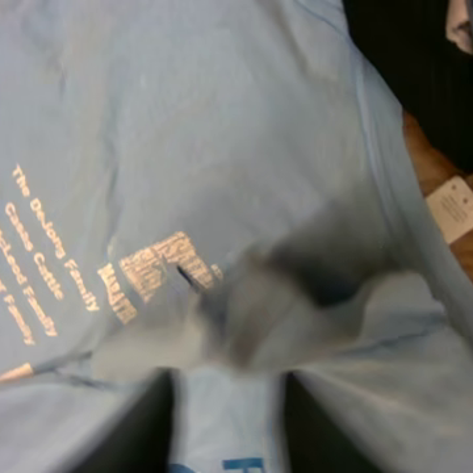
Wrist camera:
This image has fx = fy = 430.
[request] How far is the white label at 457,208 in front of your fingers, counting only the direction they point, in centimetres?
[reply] 13.1 cm.
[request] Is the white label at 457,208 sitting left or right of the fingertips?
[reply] Right.
